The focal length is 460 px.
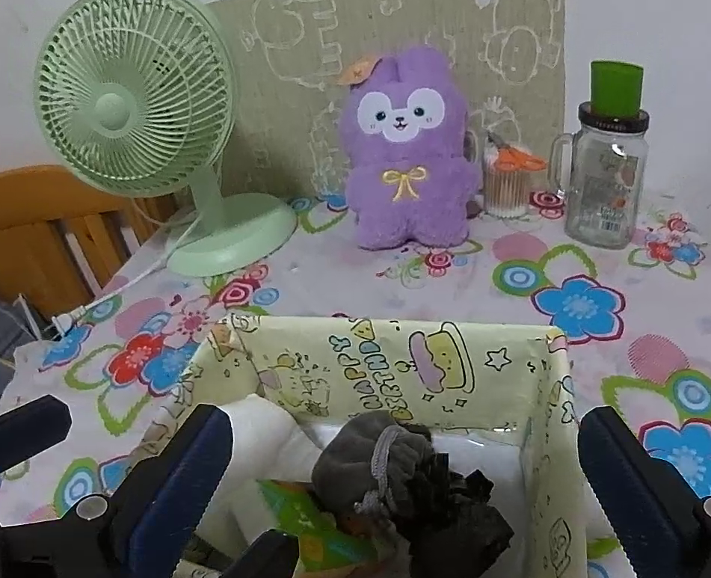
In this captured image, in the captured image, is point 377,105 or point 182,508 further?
point 377,105

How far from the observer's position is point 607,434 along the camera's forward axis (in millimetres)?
92

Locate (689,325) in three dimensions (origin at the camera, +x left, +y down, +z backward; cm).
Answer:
(-28.3, 3.3, -31.7)

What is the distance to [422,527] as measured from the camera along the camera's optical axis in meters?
0.198

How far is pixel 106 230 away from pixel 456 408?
0.676m

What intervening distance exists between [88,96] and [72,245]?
1.750 feet

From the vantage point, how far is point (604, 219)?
39.9 cm

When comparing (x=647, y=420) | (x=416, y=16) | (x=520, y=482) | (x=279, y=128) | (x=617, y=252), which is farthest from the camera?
(x=279, y=128)

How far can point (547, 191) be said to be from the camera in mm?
502

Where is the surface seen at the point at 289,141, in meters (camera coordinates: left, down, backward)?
(0.089, -0.193, -0.582)

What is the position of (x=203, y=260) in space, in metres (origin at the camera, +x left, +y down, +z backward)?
(0.171, -0.031, -0.497)

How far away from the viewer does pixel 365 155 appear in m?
0.458

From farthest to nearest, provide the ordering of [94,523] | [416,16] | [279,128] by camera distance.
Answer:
[279,128], [416,16], [94,523]

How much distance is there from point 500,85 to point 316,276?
12.00 inches

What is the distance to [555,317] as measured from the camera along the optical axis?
14.13 inches

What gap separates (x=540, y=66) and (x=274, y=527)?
1.691 feet

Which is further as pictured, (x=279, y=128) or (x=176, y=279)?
(x=279, y=128)

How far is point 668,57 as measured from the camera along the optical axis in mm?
399

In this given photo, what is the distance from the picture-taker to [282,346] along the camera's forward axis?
262 millimetres

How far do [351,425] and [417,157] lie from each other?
29.5 centimetres

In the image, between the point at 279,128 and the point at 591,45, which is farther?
the point at 279,128

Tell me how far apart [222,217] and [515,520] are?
1.468ft

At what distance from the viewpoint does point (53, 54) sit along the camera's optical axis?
12.59 inches
